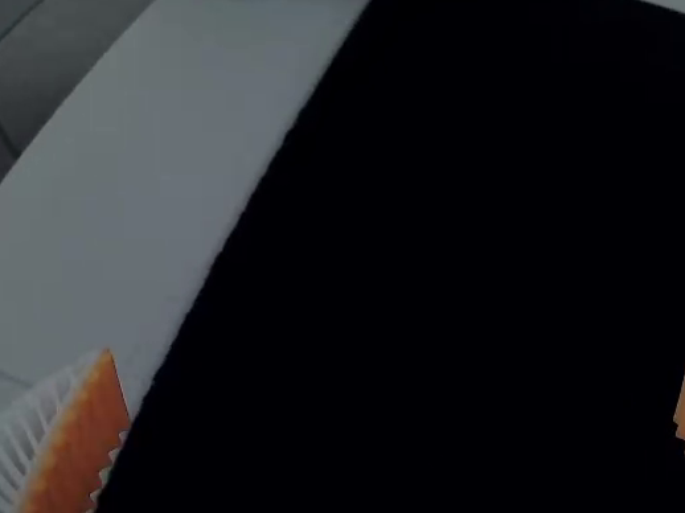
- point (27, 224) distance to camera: 46.7 cm
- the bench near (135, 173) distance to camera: 49.3 cm
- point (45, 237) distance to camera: 45.8 cm
